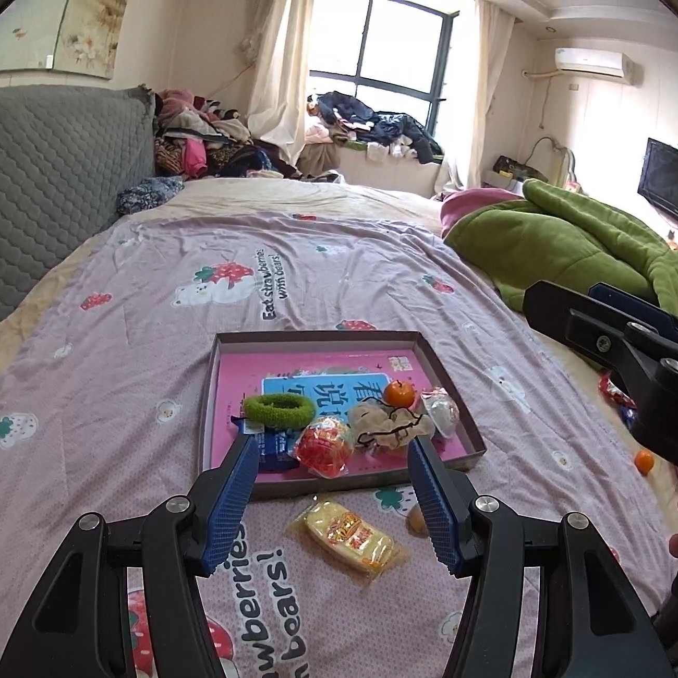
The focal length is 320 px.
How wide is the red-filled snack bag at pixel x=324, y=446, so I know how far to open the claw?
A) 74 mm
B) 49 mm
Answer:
B
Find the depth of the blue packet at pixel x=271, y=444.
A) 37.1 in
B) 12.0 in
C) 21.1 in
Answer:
B
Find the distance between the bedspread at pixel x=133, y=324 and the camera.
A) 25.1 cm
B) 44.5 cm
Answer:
B
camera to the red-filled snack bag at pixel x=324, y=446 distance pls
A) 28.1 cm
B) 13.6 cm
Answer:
A
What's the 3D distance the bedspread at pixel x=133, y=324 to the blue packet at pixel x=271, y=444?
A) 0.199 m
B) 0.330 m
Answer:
B
